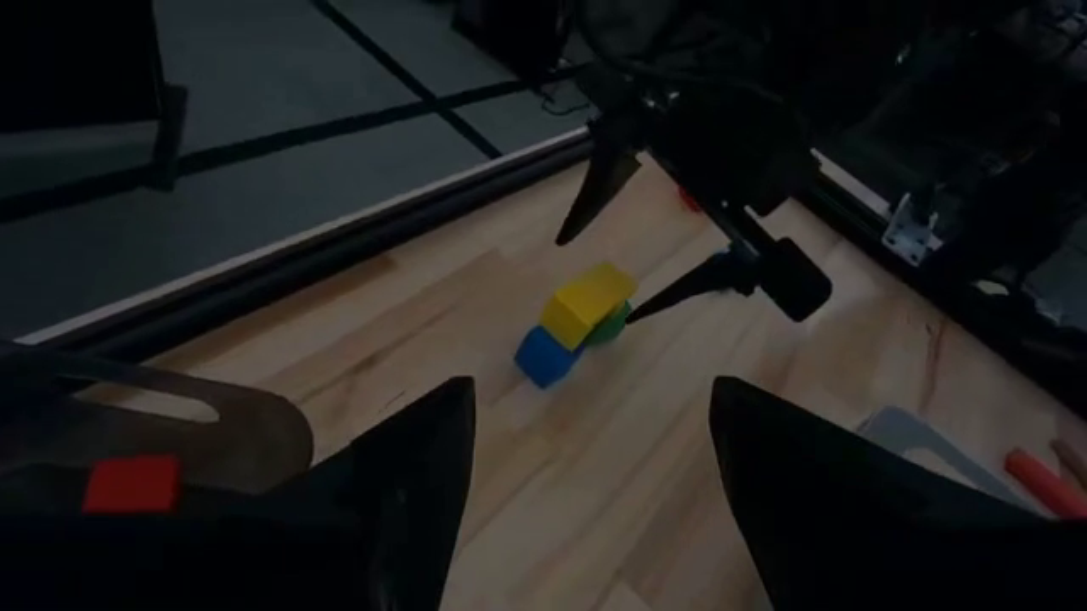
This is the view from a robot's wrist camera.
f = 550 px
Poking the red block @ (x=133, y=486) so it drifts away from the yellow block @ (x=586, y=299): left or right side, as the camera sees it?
right
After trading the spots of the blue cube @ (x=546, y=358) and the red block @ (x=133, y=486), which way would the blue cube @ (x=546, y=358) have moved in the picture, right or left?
left
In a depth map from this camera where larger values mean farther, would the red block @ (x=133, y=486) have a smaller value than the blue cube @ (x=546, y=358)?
yes
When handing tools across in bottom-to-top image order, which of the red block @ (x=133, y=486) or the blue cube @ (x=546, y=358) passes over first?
the red block
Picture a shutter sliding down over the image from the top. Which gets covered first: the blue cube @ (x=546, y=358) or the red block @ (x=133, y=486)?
the blue cube
